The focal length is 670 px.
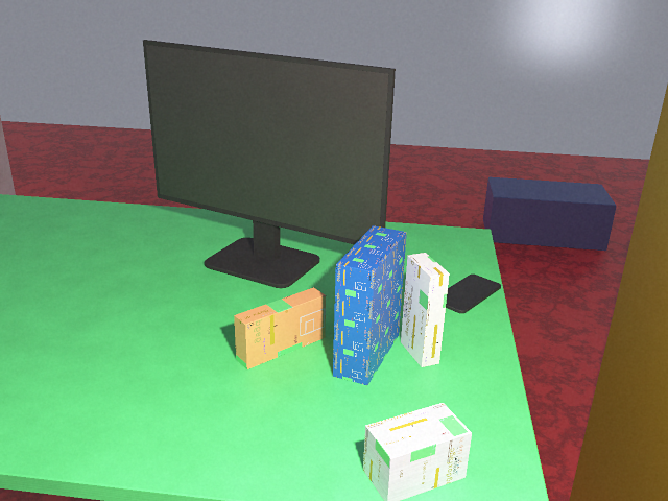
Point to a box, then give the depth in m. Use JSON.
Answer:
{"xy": [424, 308], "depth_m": 1.108}

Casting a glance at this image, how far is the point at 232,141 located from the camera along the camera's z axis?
140.3 cm

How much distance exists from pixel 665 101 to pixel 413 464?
1.11 metres

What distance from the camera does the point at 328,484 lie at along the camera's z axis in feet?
2.95

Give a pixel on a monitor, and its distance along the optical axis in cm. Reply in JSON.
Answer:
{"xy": [270, 148], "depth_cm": 136.4}

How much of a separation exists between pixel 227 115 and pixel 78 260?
18.48 inches

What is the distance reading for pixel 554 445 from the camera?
7.494 ft

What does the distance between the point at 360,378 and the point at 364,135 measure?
45.3 cm

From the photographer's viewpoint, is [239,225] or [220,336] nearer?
[220,336]

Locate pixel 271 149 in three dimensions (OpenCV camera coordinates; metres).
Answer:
(-0.127, -0.205, 1.364)

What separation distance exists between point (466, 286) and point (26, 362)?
0.85 metres

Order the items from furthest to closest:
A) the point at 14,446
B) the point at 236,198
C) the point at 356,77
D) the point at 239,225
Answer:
the point at 239,225, the point at 236,198, the point at 356,77, the point at 14,446

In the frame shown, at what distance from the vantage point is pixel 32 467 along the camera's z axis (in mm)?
916

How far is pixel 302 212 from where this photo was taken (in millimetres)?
1387

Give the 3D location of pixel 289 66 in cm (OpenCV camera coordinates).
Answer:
(-8.4, -35.0, 127.3)

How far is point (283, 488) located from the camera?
891 millimetres

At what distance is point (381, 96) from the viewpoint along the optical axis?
1.21 metres

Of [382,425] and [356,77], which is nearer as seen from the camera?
[382,425]

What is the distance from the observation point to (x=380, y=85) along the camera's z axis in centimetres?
120.1
